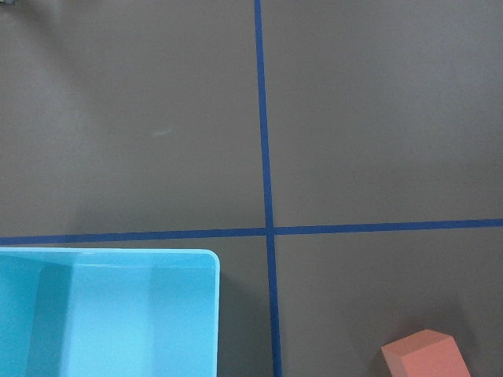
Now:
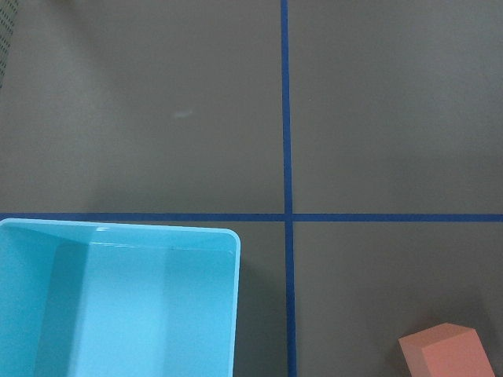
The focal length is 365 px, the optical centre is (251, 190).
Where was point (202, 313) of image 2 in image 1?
[187, 330]
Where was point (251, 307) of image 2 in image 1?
[235, 322]
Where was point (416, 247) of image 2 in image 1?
[395, 256]
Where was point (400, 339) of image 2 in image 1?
[382, 347]
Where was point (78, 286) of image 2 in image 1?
[63, 308]
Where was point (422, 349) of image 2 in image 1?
[401, 358]
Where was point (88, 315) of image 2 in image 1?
[74, 337]
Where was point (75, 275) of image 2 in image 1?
[60, 298]
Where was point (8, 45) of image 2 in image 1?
out of view
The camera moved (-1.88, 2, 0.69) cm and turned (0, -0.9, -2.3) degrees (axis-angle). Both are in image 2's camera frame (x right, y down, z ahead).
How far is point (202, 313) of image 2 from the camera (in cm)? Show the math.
Match in image 1: (187, 330)
Lens distortion: small
With the camera's turn undone = (187, 330) rotated by (0, 0.9, 2.3) degrees = (187, 327)
Disparity in x = 187 - 202 = -15 px
Pixels from centre = 187 - 251 = -64 px
Depth = (focal length * move right - pixels from centre * move ahead) / disparity = (365 * (-1.88) - (-64) * 0.69) / (-15) = (-686.2 - (-44.16)) / (-15) = -642.04 / (-15) = 42.8 cm
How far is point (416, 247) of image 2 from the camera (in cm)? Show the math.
Match in image 1: (395, 256)
Lens distortion: small
With the camera's turn undone = (395, 256) rotated by (0, 0.9, 2.3) degrees = (399, 262)
Disparity in x = 399 - 416 = -17 px
Pixels from centre = 399 - 251 = 148 px
Depth = (focal length * move right - pixels from centre * move ahead) / disparity = (365 * (-1.88) - 148 * 0.69) / (-17) = (-686.2 - 102.12) / (-17) = -788.32 / (-17) = 46.4 cm
